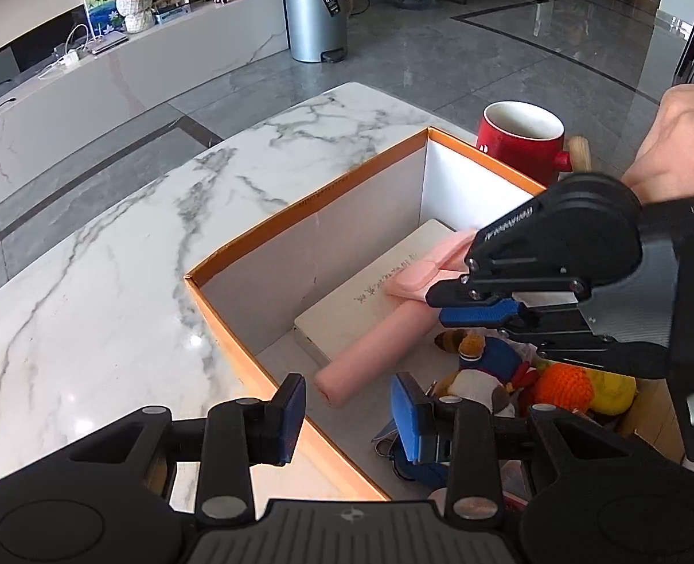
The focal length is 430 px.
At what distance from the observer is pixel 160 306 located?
34.2 centimetres

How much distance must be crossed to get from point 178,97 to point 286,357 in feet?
5.287

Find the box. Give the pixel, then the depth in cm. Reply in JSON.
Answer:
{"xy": [258, 253], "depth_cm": 24.5}

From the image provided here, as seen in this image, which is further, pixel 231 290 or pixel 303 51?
pixel 303 51

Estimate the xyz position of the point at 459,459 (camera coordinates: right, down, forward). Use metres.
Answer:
(0.022, 0.034, 0.076)

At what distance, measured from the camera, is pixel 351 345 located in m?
0.248

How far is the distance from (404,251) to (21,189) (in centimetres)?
155.3

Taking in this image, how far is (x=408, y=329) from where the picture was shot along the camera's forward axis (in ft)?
0.824

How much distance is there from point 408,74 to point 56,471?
1.791 metres

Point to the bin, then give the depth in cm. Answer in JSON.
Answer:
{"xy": [314, 15], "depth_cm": 155.9}

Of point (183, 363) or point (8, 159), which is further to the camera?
point (8, 159)

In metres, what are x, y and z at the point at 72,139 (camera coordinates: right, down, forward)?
(-1.017, -0.526, 1.285)

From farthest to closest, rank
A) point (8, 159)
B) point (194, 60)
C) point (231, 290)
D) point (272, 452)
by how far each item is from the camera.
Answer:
point (194, 60), point (8, 159), point (231, 290), point (272, 452)

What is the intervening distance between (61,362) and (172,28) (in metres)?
1.577

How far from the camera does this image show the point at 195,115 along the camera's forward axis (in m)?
1.419

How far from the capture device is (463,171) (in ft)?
0.929

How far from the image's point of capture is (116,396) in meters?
0.286

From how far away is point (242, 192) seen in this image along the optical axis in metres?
0.428

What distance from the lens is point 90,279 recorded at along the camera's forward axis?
364 mm

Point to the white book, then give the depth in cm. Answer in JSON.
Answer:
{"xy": [379, 294], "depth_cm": 28.6}
